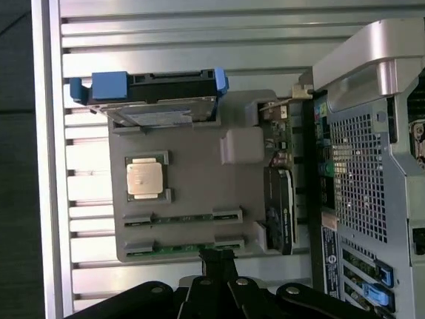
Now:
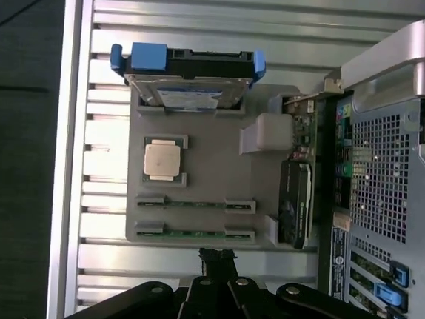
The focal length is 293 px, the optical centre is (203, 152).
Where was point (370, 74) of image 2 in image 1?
[339, 74]
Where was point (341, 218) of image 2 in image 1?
[328, 218]
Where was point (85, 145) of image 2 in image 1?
[68, 171]
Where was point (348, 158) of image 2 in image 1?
[329, 158]
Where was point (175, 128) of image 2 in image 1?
[155, 145]
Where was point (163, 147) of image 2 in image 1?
[144, 166]
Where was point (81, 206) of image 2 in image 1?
[70, 232]
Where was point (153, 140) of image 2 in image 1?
[134, 160]
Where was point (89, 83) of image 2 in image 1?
[65, 108]
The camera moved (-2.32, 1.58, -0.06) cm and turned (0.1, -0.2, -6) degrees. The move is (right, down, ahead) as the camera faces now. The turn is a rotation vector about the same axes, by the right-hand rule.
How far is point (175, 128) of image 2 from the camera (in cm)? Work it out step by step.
Match in image 1: (155, 145)
Lens distortion: small
With the camera's turn undone = (155, 145) rotated by (-0.1, 0.2, 6) degrees = (157, 141)
Shift in x = 157 − 175 = -18 px
Pixels from centre = 157 − 203 = -46 px
Depth = (focal length × move right − pixels from centre × move ahead) / shift = (293 × (-2.32) − (-46) × (-0.06)) / (-18) = (-679.76 − 2.76) / (-18) = -682.52 / (-18) = 37.9 cm
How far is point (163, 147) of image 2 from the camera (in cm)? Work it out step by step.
Match in image 1: (144, 166)
Lens distortion: small
With the camera's turn undone = (144, 166) rotated by (-0.1, 0.2, 6) degrees = (144, 160)
Shift in x = 144 − 163 = -19 px
Pixels from centre = 144 − 203 = -59 px
Depth = (focal length × move right − pixels from centre × move ahead) / shift = (293 × (-2.32) − (-59) × (-0.06)) / (-19) = (-679.76 − 3.54) / (-19) = -683.3 / (-19) = 36.0 cm
